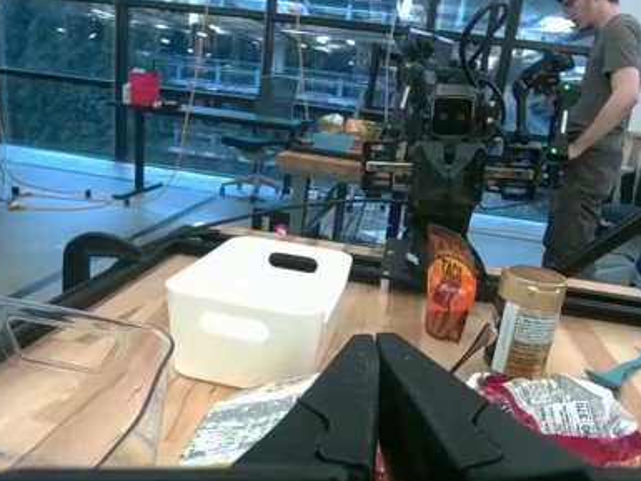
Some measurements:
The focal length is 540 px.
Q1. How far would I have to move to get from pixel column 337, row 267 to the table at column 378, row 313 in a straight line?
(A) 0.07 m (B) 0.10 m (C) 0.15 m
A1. (B) 0.10 m

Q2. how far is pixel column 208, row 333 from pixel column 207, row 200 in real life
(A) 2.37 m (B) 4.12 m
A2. (B) 4.12 m

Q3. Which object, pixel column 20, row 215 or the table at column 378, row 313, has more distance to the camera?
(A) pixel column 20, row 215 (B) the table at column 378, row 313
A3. (A) pixel column 20, row 215

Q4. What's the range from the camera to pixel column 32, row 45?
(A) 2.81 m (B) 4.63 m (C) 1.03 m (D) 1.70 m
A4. (B) 4.63 m

